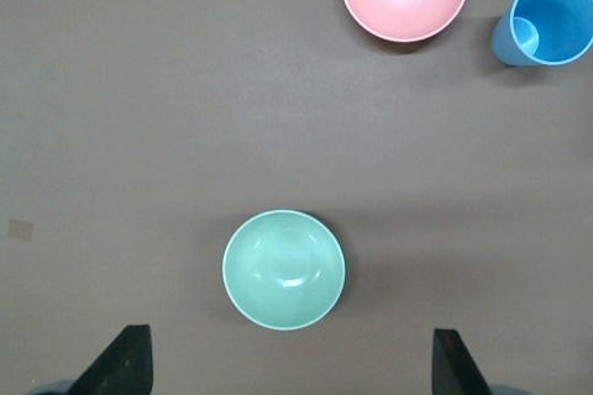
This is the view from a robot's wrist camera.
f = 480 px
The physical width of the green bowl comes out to fourteen centimetres.
